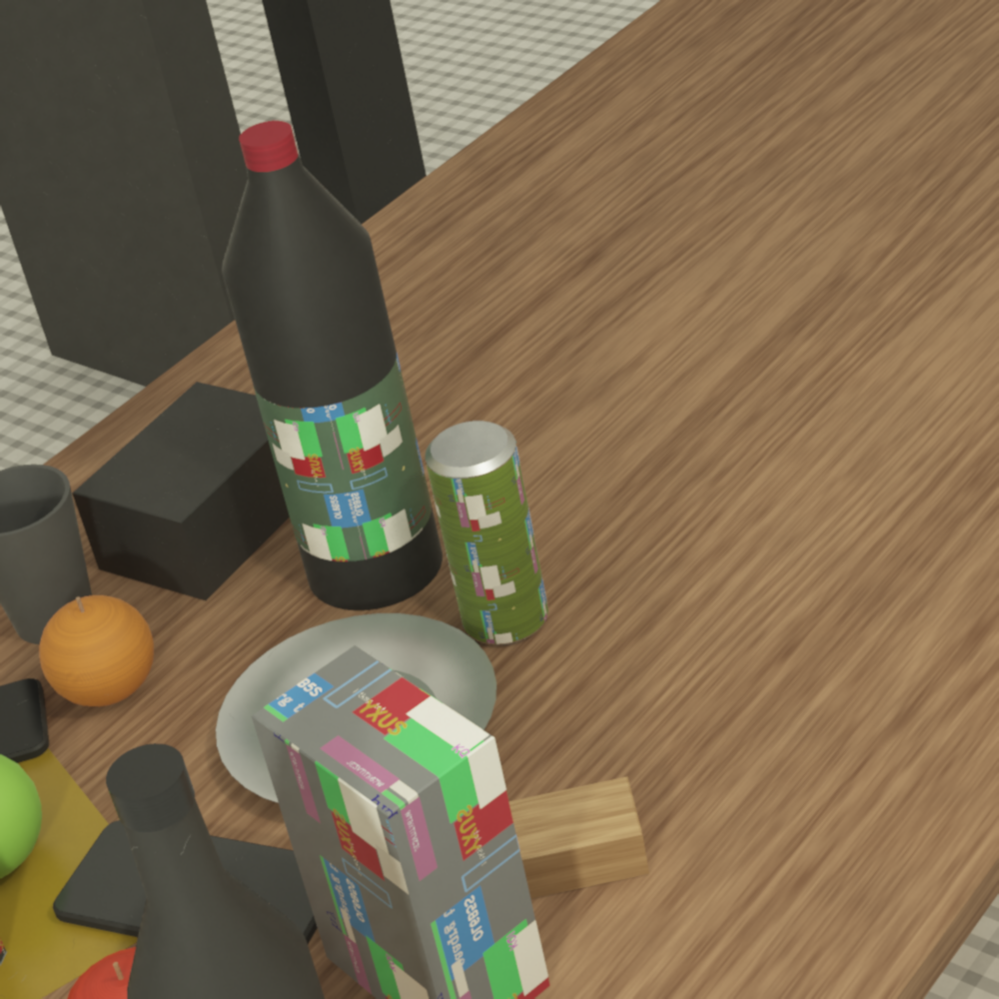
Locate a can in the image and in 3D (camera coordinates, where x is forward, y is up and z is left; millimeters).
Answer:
[488,531], at (1248, -19, 7)

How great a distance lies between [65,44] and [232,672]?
4.960ft

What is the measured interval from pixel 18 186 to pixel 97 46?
13.78 inches

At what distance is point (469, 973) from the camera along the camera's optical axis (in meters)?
1.038

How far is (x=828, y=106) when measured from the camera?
178.3cm

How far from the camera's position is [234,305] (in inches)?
49.04

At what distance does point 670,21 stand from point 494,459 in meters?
0.856

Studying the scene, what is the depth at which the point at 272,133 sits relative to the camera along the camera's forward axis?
120.3 centimetres

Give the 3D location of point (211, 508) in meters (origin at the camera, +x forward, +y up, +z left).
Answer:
(1.371, -0.006, 0.182)

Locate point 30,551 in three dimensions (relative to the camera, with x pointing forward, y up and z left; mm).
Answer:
(1326, -32, 287)

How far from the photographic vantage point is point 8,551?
1.322 m

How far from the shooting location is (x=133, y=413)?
5.189ft

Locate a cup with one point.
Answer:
[39,548]

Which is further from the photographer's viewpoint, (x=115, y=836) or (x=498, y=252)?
(x=498, y=252)

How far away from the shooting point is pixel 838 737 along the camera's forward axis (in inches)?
47.05

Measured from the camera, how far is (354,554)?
4.351 feet

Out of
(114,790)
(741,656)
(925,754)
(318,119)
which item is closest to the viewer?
(114,790)

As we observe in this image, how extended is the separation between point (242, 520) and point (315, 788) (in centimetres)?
41.8

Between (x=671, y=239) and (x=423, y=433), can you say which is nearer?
(x=423, y=433)
